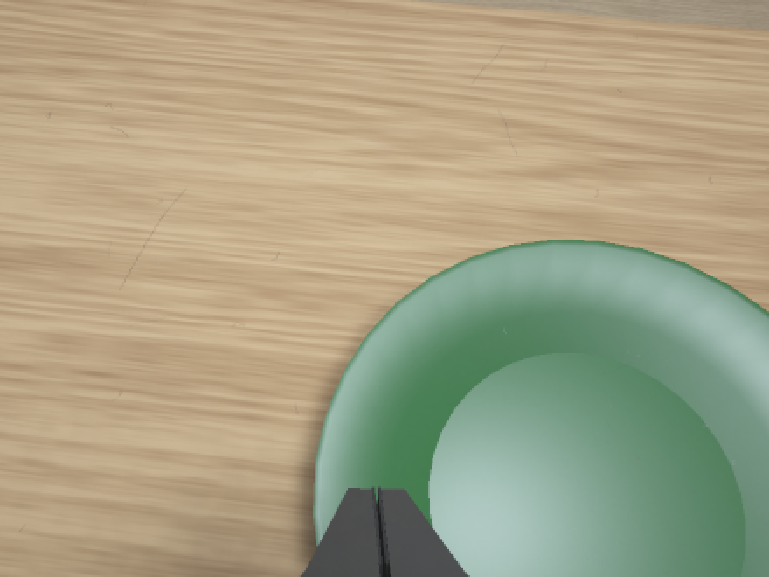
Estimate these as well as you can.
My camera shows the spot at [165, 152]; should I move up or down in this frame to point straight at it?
Up.
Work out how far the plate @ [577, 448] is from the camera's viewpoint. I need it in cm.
Approx. 26.7 cm.
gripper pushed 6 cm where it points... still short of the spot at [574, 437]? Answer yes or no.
Yes.
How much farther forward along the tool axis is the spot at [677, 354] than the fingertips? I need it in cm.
Approx. 13.4 cm.
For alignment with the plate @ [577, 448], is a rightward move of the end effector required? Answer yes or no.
Yes.
